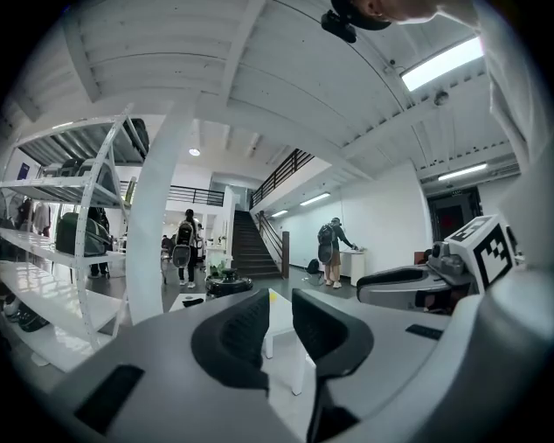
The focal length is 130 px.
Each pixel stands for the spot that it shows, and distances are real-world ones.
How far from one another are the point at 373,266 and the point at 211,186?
8.127 m

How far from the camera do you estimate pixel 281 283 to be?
9.428ft

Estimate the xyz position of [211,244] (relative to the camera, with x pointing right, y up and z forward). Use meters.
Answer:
(-2.829, -0.980, 5.375)

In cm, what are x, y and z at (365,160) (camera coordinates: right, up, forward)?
(182.4, 127.8, 229.3)

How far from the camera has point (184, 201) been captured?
19.016 ft

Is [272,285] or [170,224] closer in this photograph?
[272,285]

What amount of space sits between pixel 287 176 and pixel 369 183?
2327mm

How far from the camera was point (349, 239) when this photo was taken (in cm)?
311.6

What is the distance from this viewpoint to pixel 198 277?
2.929 m

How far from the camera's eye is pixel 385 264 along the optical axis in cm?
220.7

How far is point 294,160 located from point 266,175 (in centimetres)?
442.4

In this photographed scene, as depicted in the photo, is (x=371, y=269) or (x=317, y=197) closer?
(x=371, y=269)

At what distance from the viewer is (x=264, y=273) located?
3.273 meters

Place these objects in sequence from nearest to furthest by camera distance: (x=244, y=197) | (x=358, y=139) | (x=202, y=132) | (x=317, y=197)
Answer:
(x=358, y=139), (x=317, y=197), (x=202, y=132), (x=244, y=197)

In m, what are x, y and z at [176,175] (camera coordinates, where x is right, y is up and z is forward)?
(-5.245, 2.454, 5.817)

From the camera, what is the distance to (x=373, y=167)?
8.060 feet

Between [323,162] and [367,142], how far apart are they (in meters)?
0.912

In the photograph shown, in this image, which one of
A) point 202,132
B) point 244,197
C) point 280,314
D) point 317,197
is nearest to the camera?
point 280,314

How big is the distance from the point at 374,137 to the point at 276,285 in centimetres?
332.1

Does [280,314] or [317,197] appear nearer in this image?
[280,314]

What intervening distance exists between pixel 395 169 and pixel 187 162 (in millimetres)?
8651

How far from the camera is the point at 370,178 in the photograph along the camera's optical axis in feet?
8.515

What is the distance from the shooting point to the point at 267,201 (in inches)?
192.38
